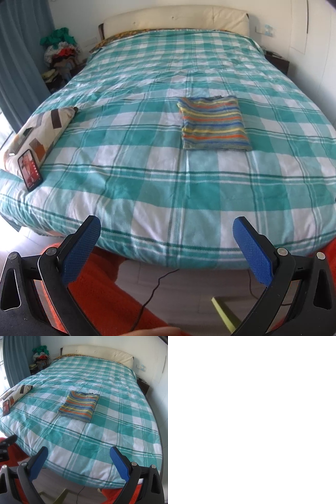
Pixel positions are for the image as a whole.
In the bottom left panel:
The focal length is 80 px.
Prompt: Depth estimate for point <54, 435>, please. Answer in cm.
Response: 35.0 centimetres

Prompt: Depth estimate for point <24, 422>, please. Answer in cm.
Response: 38.2 centimetres

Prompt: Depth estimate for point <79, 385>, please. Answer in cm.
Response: 68.7 centimetres

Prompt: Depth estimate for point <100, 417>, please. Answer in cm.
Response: 43.7 centimetres

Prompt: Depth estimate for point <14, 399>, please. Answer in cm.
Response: 50.6 centimetres

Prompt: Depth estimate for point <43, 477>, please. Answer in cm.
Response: 54.0 centimetres

